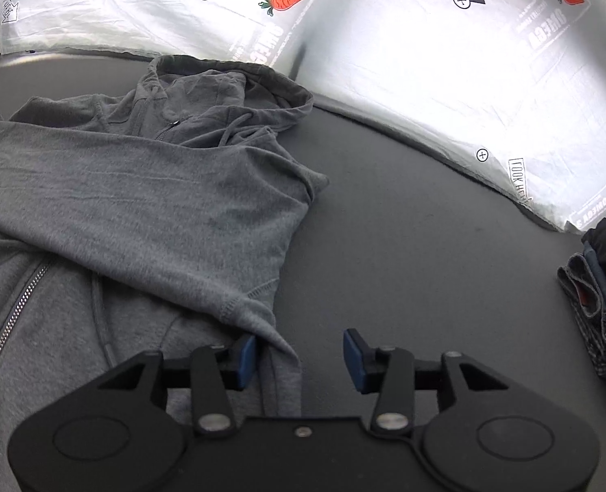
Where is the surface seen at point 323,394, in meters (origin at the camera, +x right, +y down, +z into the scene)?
(0.011, 0.084, 0.159)

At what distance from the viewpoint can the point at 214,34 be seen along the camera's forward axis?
41.4cm

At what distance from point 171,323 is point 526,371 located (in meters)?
0.313

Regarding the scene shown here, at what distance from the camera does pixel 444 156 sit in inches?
20.16

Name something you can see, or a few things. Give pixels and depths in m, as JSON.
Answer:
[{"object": "dark table", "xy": [401, 230], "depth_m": 0.303}, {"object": "printed sheet", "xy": [421, 60], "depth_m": 0.396}]

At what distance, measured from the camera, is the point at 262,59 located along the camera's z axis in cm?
44.8

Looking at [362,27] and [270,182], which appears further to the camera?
[362,27]

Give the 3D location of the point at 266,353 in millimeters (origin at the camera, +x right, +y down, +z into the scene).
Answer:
(-17, 49, 133)

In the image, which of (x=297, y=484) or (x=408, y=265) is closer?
(x=297, y=484)

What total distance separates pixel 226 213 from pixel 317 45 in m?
0.373

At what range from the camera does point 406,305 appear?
23.2 cm

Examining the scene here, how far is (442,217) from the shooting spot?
1.189ft

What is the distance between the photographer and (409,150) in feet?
1.622

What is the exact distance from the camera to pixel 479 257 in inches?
13.04

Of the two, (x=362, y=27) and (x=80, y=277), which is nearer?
(x=80, y=277)

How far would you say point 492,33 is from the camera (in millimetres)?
315

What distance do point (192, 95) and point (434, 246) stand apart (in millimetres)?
346

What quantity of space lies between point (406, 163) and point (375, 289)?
0.283 meters
